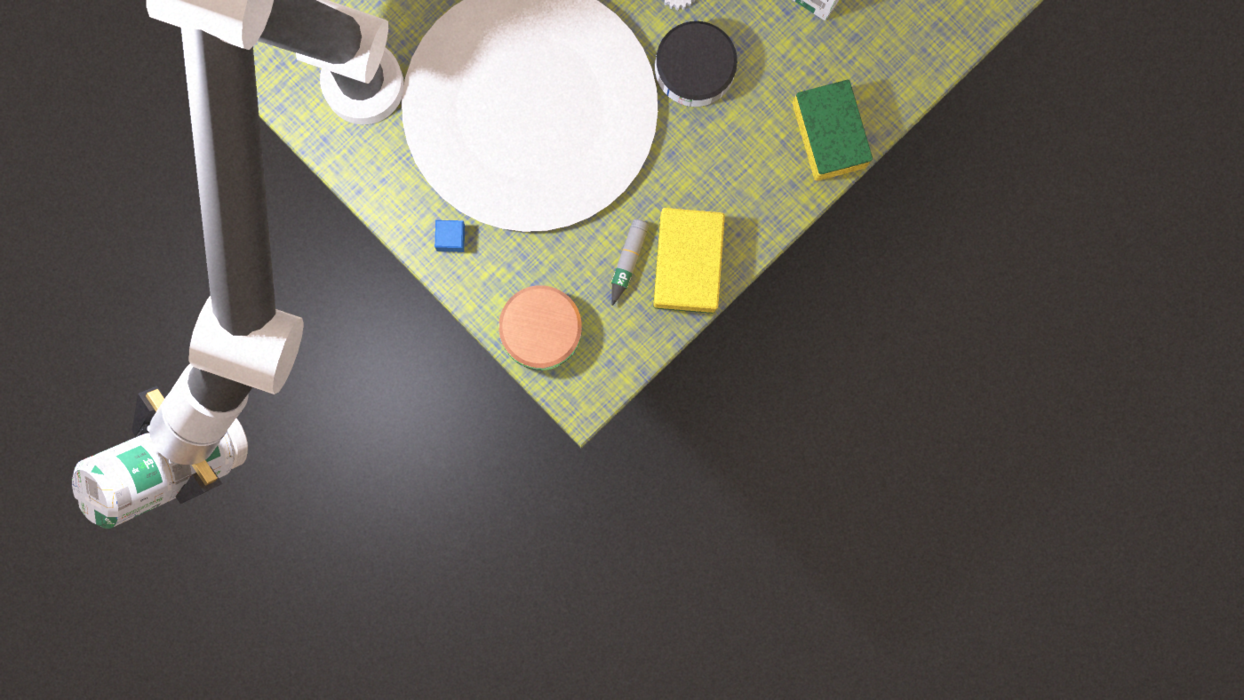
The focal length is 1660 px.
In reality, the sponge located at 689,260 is 0.07m wide.
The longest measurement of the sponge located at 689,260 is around 0.10m.
